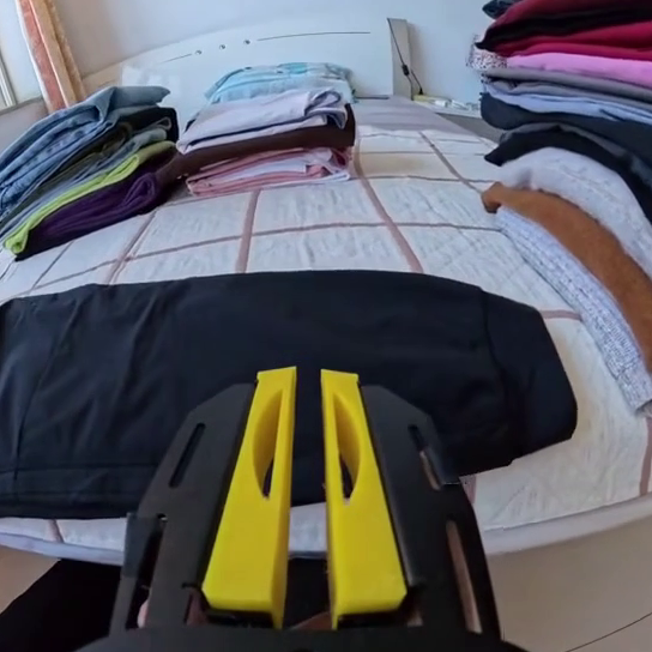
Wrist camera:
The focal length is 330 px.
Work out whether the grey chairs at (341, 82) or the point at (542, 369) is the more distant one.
no grey chairs visible

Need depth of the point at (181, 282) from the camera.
33.3 centimetres

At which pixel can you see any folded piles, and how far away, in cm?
(85, 167), 53.5 centimetres

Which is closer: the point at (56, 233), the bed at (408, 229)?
the bed at (408, 229)

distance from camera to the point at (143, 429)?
23.0 centimetres

